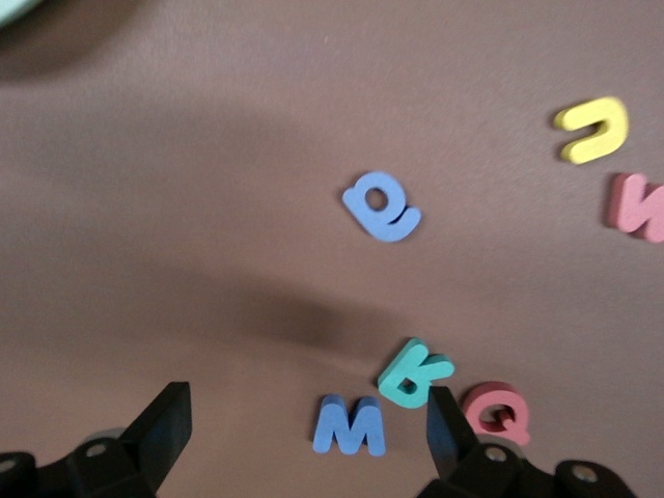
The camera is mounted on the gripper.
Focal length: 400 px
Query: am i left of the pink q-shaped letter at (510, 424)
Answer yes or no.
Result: yes
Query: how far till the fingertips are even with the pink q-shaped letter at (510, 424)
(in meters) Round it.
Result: 0.04
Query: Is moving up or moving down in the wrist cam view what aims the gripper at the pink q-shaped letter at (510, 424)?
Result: down
